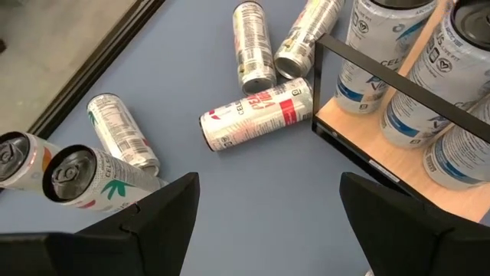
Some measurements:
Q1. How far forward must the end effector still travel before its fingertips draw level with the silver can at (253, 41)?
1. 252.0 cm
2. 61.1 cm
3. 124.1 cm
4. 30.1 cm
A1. 4. 30.1 cm

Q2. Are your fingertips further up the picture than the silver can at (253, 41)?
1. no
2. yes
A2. 1. no

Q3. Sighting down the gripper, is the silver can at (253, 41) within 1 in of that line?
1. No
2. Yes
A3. 1. No

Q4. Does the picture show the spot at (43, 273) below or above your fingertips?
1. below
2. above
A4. 1. below

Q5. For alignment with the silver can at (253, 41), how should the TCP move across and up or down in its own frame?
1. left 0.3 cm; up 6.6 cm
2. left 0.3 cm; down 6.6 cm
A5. 1. left 0.3 cm; up 6.6 cm

